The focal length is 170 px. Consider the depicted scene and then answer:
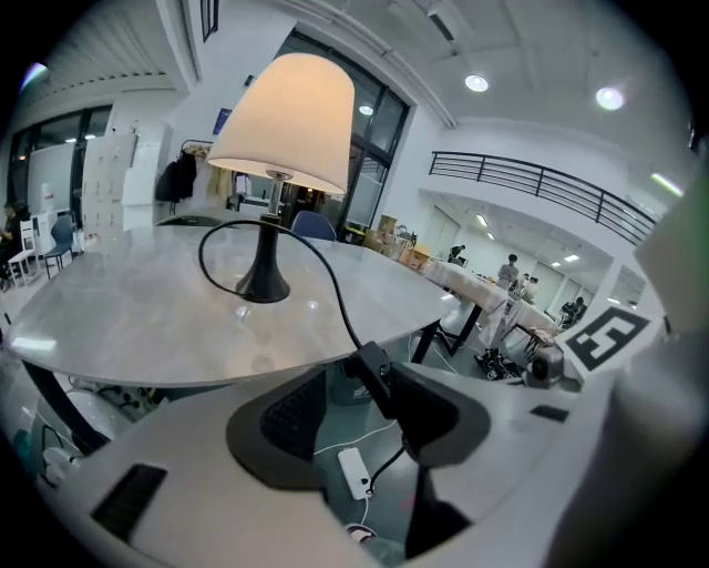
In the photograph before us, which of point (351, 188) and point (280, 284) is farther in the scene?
point (351, 188)

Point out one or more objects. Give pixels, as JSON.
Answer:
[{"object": "limp cord", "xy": [339, 295]}]

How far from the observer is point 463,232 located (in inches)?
200.25

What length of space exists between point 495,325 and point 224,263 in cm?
159.8

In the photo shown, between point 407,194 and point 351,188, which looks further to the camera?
point 407,194

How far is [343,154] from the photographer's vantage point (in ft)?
0.675

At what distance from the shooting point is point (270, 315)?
0.233 meters

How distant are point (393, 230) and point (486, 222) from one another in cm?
328.0

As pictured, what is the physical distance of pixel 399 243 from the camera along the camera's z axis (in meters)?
4.396

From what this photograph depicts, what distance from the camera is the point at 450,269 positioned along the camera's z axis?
1.340m

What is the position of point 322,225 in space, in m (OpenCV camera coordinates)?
(-0.329, -0.537, 1.513)

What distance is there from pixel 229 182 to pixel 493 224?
658.8cm

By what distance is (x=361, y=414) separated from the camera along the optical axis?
2.511 ft

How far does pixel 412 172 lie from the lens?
4.008 meters

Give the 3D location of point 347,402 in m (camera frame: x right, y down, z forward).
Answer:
(-0.056, 0.621, 0.768)

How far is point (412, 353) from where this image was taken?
1353mm

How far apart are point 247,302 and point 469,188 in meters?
5.203

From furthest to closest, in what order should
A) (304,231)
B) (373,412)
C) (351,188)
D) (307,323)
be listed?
(351,188) > (304,231) > (373,412) > (307,323)
